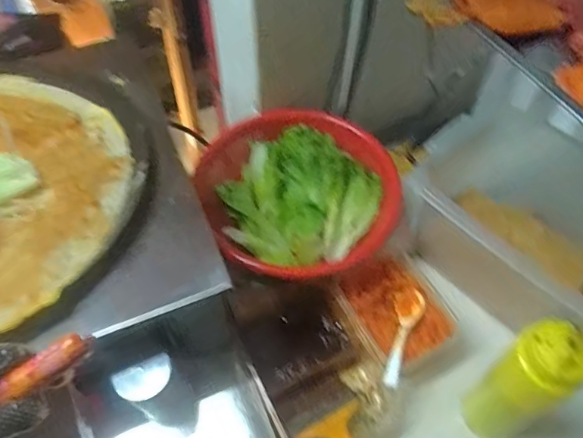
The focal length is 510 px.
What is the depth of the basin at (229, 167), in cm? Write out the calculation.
Edge pixels: (193, 185), (401, 185)
True size parallel to the image plane ≈ 30.5 cm
Size in pixels = 401 - 193 = 208 px
Depth = focal length · true size / size in pixels = 510 · 30.5 / 208 = 74.8 cm
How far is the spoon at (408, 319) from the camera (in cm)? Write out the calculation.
Edge pixels: (410, 287), (396, 388)
True size parallel to the image plane ≈ 12.8 cm
Size in pixels = √((410 - 396)² + (388 - 287)²) = 102 px
Depth = focal length · true size / size in pixels = 510 · 12.8 / 102 = 64.0 cm
